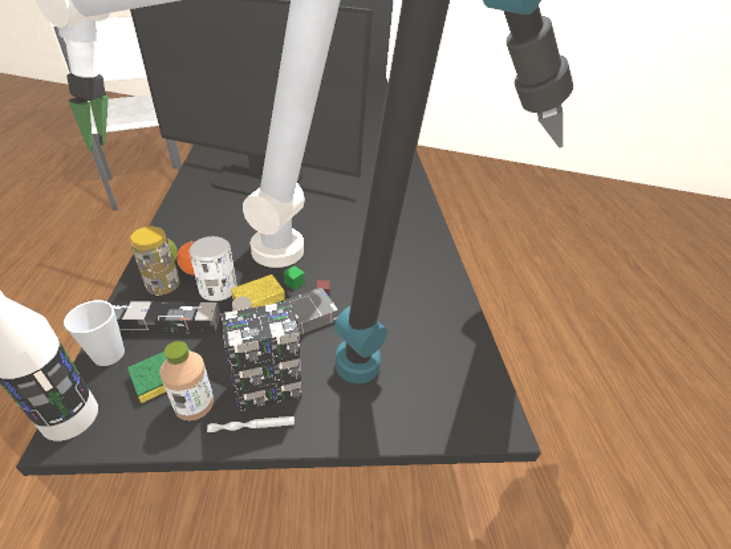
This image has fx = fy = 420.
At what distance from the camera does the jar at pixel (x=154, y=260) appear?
about 75.3cm
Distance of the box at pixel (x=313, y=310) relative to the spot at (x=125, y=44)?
about 220.5cm
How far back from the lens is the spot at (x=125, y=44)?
about 213.4cm
